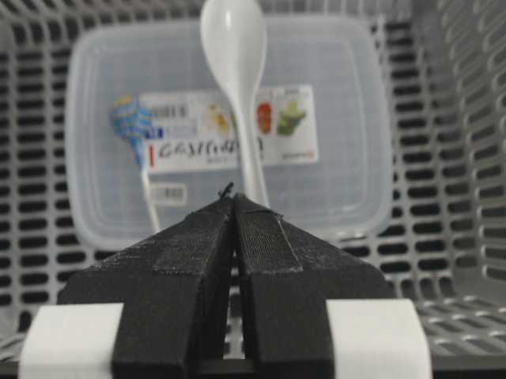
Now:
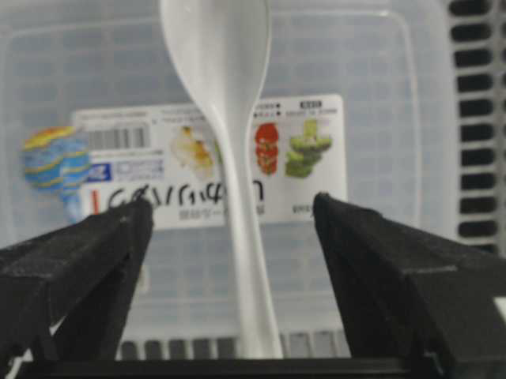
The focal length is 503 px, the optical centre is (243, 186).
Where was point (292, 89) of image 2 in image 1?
[279, 82]
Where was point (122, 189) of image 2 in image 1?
[169, 144]
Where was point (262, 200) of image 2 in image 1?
[261, 150]
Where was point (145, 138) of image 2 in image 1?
[185, 111]
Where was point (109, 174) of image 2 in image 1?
[161, 134]
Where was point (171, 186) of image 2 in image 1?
[202, 142]
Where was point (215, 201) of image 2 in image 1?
[231, 152]
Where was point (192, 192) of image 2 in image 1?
[215, 146]
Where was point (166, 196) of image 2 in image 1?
[198, 148]
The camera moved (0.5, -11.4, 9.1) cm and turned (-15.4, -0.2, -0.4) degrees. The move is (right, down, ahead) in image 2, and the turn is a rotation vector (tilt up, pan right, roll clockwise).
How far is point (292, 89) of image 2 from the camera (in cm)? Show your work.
Match in image 1: (279, 82)
Lens distortion: small
Corrected for the turn = (279, 82) rotated by (15.4, 0.2, 0.4) degrees = (286, -71)
Disparity in y = -71 − 89 = -160 px
Pixels from centre = -71 − 186 = -257 px
Depth = (focal length × move down − pixels from centre × move ahead) / disparity = (503 × (-11.4) − (-257) × 9.1) / (-160) = (-5734.2 − (-2338.7)) / (-160) = -3395.5 / (-160) = 21.2 cm
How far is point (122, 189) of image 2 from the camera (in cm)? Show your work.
Match in image 1: (169, 144)
Lens distortion: small
Corrected for the turn = (169, 144) rotated by (15.4, 0.2, 0.4) degrees = (167, 1)
Disparity in y = 1 − 189 = -188 px
Pixels from centre = 1 − 186 = -185 px
Depth = (focal length × move down − pixels from centre × move ahead) / disparity = (503 × (-11.4) − (-185) × 9.1) / (-188) = (-5734.2 − (-1683.5)) / (-188) = -4050.7 / (-188) = 21.5 cm
